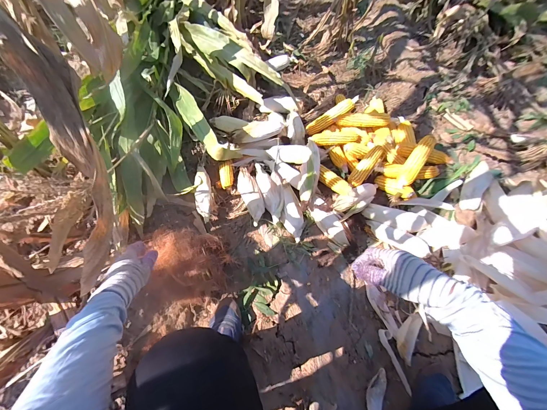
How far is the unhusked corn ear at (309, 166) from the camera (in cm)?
86.7
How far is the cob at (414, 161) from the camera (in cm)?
81.4
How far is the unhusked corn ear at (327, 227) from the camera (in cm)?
82.1
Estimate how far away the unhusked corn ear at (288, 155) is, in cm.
90.9
